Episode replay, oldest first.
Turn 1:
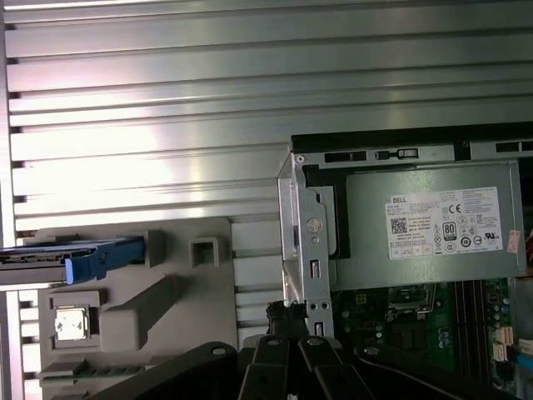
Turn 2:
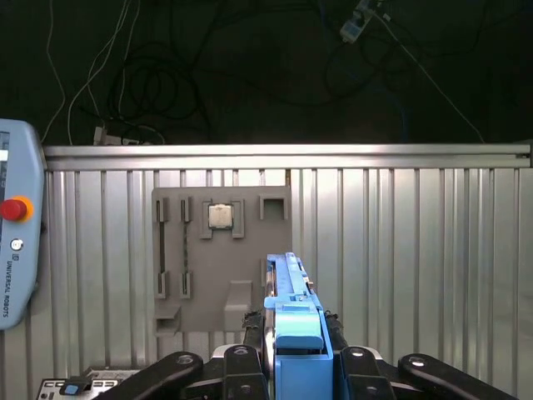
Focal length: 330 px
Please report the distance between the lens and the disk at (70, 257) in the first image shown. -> 217 mm
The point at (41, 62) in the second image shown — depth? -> 1305 mm
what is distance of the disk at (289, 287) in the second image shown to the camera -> 162 mm
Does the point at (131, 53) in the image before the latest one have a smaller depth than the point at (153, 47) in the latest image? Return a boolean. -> true
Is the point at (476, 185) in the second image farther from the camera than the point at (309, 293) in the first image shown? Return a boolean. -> true
